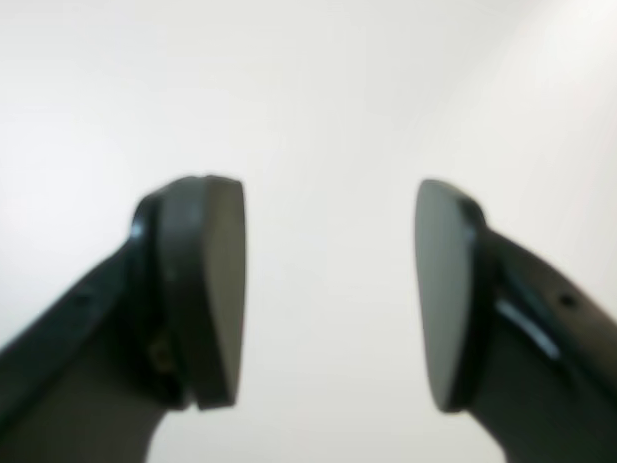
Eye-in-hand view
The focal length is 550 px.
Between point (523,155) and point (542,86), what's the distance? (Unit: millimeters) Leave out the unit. 49
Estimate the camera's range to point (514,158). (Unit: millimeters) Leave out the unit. 280
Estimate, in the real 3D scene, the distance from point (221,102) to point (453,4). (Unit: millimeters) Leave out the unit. 149
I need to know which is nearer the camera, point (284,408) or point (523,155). point (284,408)
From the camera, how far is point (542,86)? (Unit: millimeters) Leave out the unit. 301
